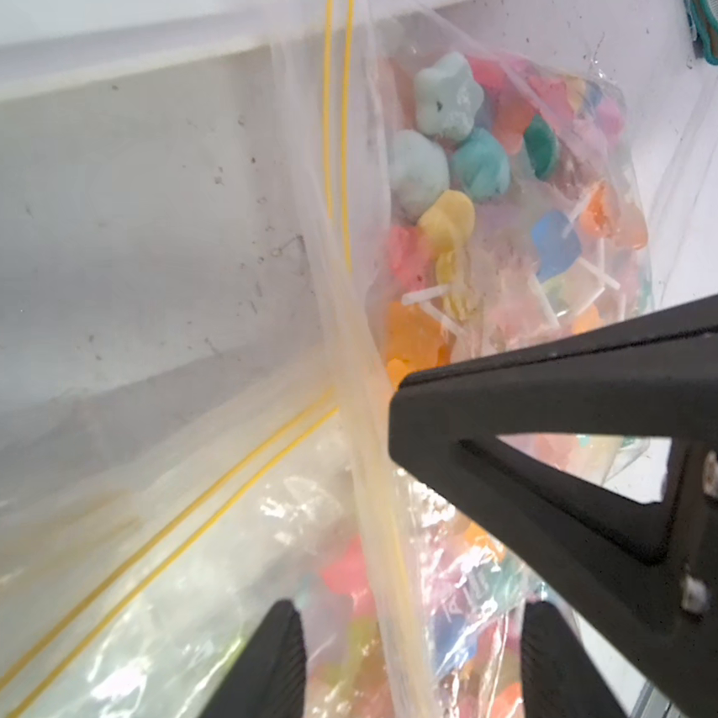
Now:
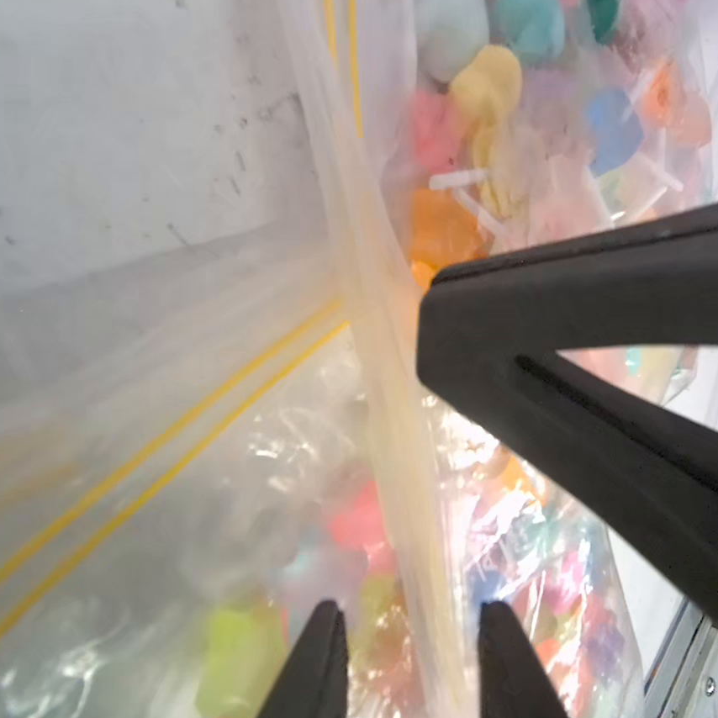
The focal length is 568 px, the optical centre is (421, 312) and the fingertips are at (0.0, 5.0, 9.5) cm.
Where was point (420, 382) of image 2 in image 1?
[390, 457]
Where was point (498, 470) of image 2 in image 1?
[460, 528]
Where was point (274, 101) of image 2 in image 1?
[284, 242]
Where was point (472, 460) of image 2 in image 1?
[437, 519]
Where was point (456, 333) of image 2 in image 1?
[414, 423]
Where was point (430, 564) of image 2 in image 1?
[402, 606]
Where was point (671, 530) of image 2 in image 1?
[570, 568]
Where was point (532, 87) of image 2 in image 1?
[484, 219]
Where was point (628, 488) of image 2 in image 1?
[540, 537]
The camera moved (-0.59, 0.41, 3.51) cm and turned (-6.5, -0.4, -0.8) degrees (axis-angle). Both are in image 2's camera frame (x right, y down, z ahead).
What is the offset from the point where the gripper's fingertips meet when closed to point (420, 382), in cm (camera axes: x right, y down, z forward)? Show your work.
Same point in image 1: (390, 457)
Lens distortion: small
Without the rotation = (390, 457) rotated by (6.5, 0.4, 0.8) degrees = (393, 390)
Parallax in x = 393 - 420 = -27 px
Pixels from centre = 393 - 421 = -28 px
Depth = (focal length * move right - pixels from centre * move ahead) / parallax = (568 * (-0.59) - (-28) * 3.51) / (-27) = (-335.12 - (-98.28)) / (-27) = -236.84 / (-27) = 8.8 cm
Right of the camera = (x - centre x) * depth / focal length = (420 - 421) * 8.8 / 568 = 0.0 cm
Down from the camera = (y - centre y) * depth / focal length = (382 - 312) * 8.8 / 568 = 1.1 cm
Offset = (right, down, depth) - fingertips = (0.0, 1.1, 8.8) - (0.0, 5.0, 9.5) = (0.0, -3.9, -0.7) cm
Is that point where the fingertips would close? no
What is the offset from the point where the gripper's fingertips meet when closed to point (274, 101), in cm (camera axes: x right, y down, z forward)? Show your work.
Same point in image 1: (284, 242)
Lens distortion: small, but non-square pixels can throw off triangulation
Depth ≈ 10.9 cm
Right of the camera ≈ -2.8 cm
Down from the camera ≈ -3.8 cm
Offset = (right, down, depth) - fingertips = (-2.8, -3.8, 10.9) - (0.0, 5.0, 9.5) = (-2.8, -8.8, 1.4) cm
Is that point where the fingertips would close? no
